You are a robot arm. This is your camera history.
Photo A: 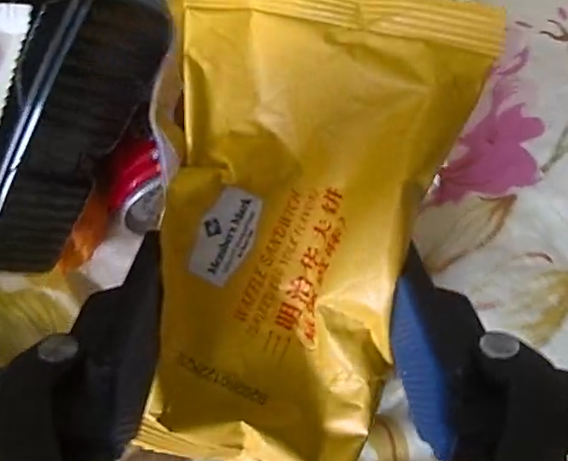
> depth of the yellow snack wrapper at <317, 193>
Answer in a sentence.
The camera is separated from the yellow snack wrapper at <317, 193> by 12.3 cm.
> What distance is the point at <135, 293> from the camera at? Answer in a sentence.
The camera is separated from the point at <135, 293> by 9.8 cm.
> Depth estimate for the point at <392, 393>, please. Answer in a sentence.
The camera is separated from the point at <392, 393> by 19.3 cm.
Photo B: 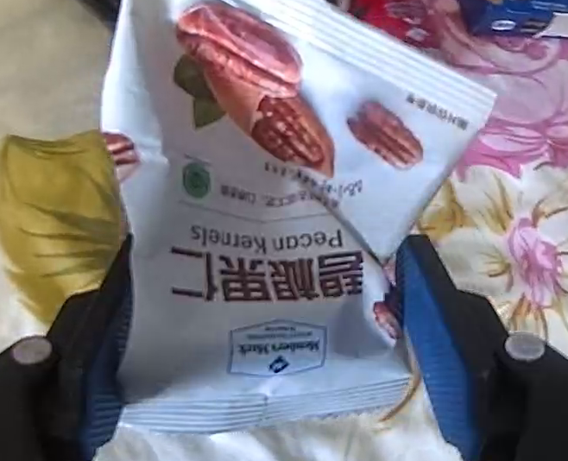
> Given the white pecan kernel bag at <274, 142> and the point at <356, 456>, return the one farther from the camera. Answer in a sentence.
Checking the white pecan kernel bag at <274, 142> against the point at <356, 456>, the farther from the camera turns out to be the point at <356, 456>.
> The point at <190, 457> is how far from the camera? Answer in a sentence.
The camera is separated from the point at <190, 457> by 18.5 cm.
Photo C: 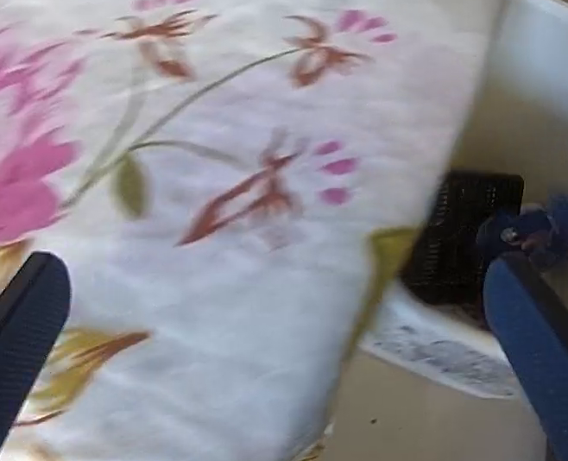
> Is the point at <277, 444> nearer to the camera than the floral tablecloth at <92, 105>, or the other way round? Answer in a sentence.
Weighing the floral tablecloth at <92, 105> against the point at <277, 444> for camera distance, the nearer is the point at <277, 444>.
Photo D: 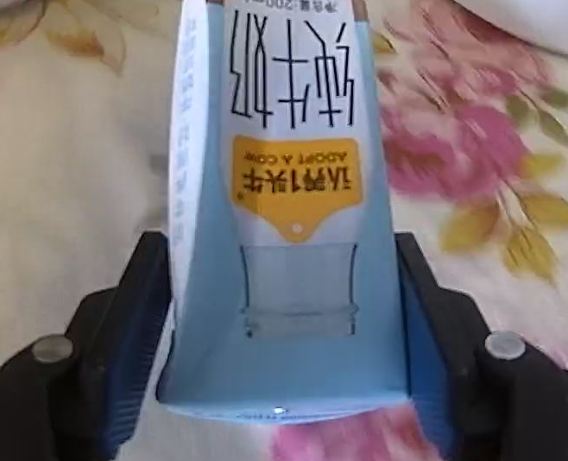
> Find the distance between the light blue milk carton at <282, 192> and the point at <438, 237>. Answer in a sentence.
The Euclidean distance from the light blue milk carton at <282, 192> to the point at <438, 237> measures 11.4 cm.
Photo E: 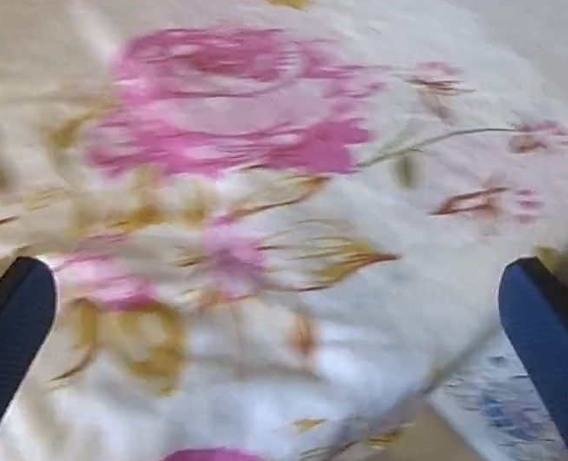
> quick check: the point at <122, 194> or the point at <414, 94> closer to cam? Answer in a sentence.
In this photo, of the point at <122, 194> and the point at <414, 94>, the one closer to the camera is the point at <122, 194>.
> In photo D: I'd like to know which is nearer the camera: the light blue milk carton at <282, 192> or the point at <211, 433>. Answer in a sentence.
In the comparison between the light blue milk carton at <282, 192> and the point at <211, 433>, the closer to the camera is the light blue milk carton at <282, 192>.
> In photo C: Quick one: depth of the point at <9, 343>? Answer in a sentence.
The z-distance from the camera to the point at <9, 343> is 8.5 cm.
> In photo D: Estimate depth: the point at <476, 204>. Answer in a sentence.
The estimated depth of the point at <476, 204> from the camera is 21.0 cm.
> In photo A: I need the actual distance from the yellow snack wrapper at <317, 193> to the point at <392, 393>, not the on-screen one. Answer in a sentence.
From the yellow snack wrapper at <317, 193> to the point at <392, 393> it is 10.5 cm.
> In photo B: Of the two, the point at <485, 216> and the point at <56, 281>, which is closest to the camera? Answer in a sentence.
Measured from the camera, the closer of the point at <485, 216> and the point at <56, 281> is the point at <56, 281>.
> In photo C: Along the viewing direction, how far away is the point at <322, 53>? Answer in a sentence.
In camera coordinates, the point at <322, 53> has a depth of 20.6 cm.
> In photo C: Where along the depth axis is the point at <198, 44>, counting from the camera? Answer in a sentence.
The distance from the camera to the point at <198, 44> comes out to 20.7 cm.
